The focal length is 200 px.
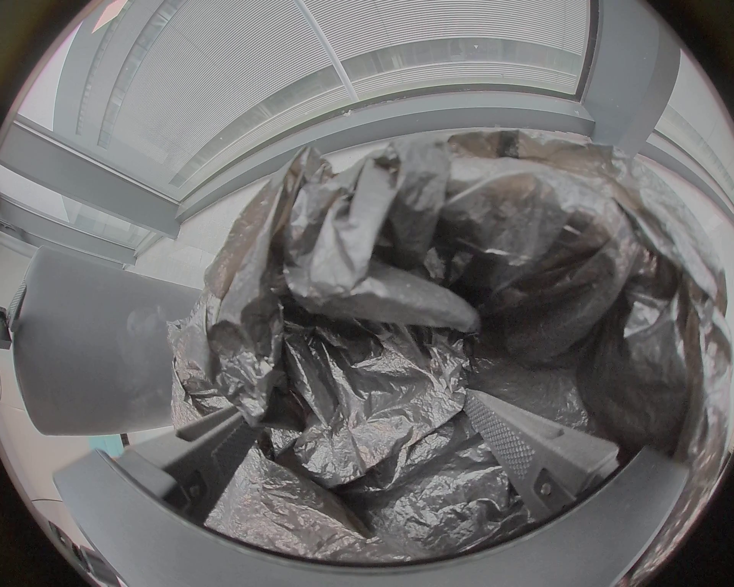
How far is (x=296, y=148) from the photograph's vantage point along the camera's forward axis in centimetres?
37.1
